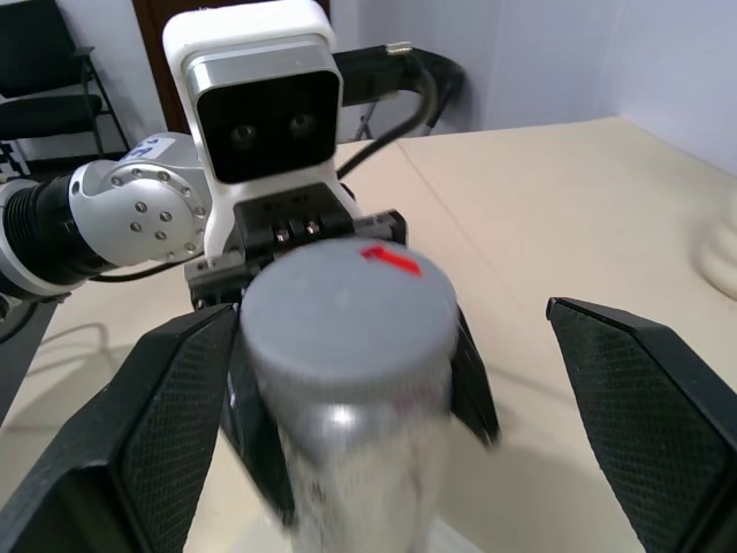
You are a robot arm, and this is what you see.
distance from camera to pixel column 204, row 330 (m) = 0.080
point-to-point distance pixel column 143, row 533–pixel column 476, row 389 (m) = 0.086
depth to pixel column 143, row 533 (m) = 0.061
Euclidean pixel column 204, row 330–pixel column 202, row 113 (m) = 0.068
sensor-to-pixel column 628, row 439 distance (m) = 0.074
